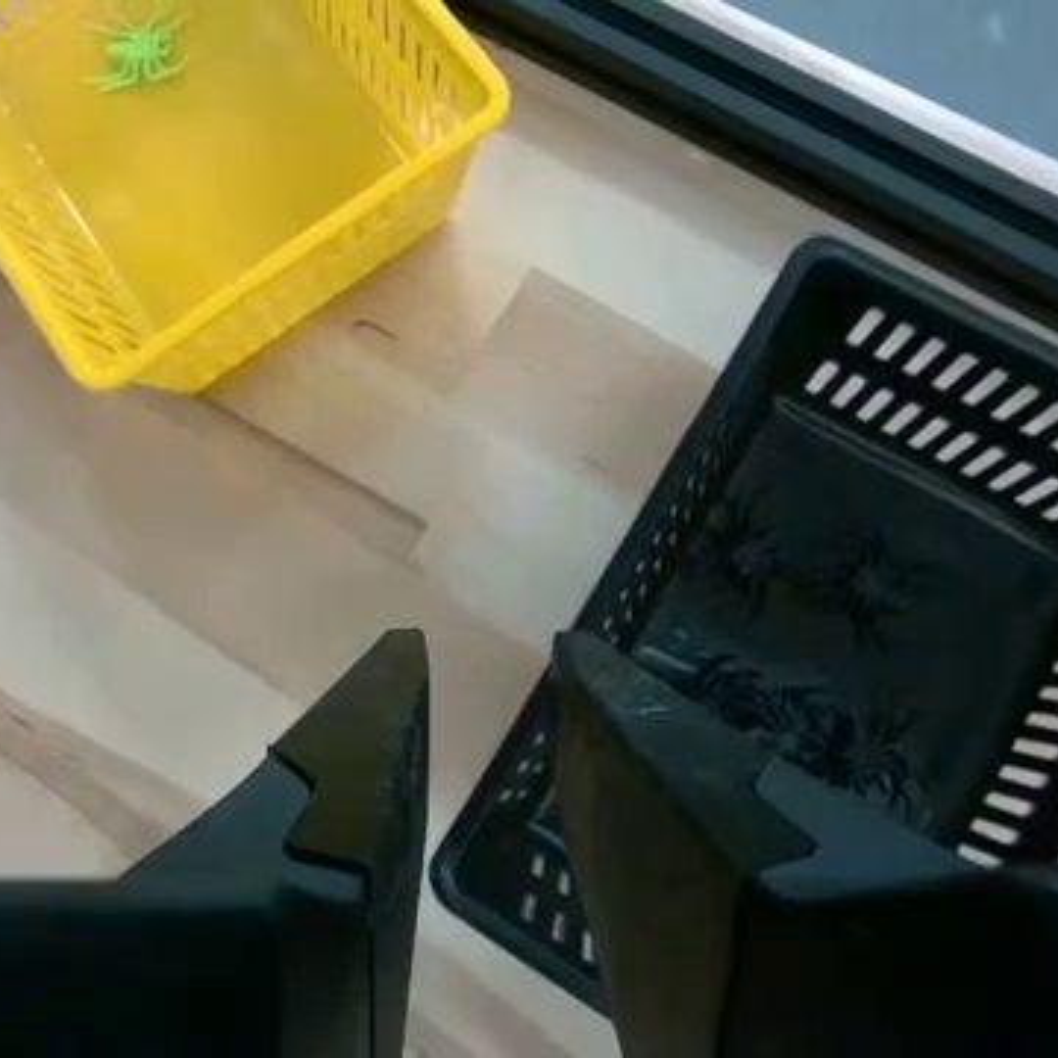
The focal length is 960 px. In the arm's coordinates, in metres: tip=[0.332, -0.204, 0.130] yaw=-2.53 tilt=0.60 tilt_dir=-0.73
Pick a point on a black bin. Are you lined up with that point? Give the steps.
Black bin: at (894, 618)
Where the gripper would land, going straight down: (543, 717)
Error right in the image ≈ 0.085 m
Error up in the image ≈ 0.022 m
Image right, in the arm's axes = (cos(yaw), sin(yaw)) = (cos(-2.53), sin(-2.53)) = (-0.819, -0.574)
Image up, in the arm's axes = (-sin(yaw), cos(yaw)) = (0.574, -0.819)
Move = error right × image right + error up × image up = 0.085 × (-0.819, -0.574) + 0.022 × (0.574, -0.819) = (-0.057, -0.067) m
Target = tip + move = (0.332, -0.204) + (-0.057, -0.067) = (0.275, -0.271) m
Length of the move = √((-0.057)² + (-0.067)²) = 0.088 m
Lined up (within 0.02 m)? 0.088 ≥ 0.02, so no
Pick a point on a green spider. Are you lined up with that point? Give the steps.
Green spider: at (136, 51)
Where the gripper would land, going straight down: (543, 717)
Error right in the image ≈ -0.111 m
Error up in the image ≈ 0.188 m
Image right, in the arm's axes = (cos(yaw), sin(yaw)) = (cos(-2.53), sin(-2.53)) = (-0.819, -0.574)
Image up, in the arm's axes = (-sin(yaw), cos(yaw)) = (0.574, -0.819)
Move = error right × image right + error up × image up = -0.111 × (-0.819, -0.574) + 0.188 × (0.574, -0.819) = (0.199, -0.090) m
Target = tip + move = (0.332, -0.204) + (0.199, -0.090) = (0.531, -0.294) m
Length of the move = √(0.199² + (-0.090)²) = 0.218 m
Lined up (within 0.02 m)? 0.218 ≥ 0.02, so no
